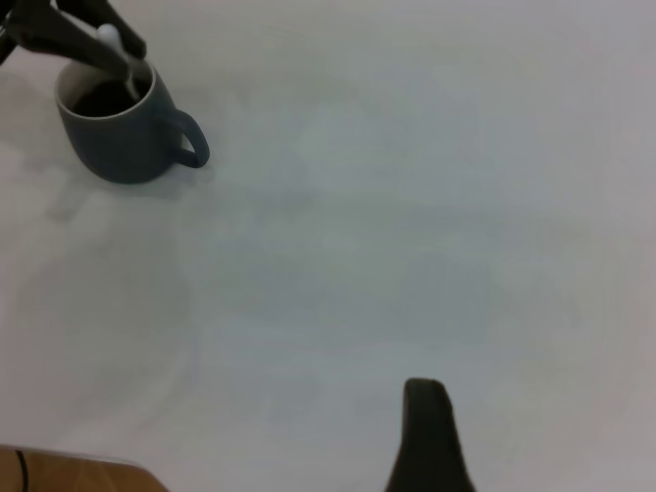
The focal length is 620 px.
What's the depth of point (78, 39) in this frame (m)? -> 0.430 meters
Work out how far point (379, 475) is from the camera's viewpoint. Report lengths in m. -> 0.441 meters
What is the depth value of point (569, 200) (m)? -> 0.559 meters
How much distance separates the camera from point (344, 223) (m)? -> 0.547 meters
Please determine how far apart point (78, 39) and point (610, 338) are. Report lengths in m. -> 0.451 meters
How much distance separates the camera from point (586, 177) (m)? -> 0.571 meters
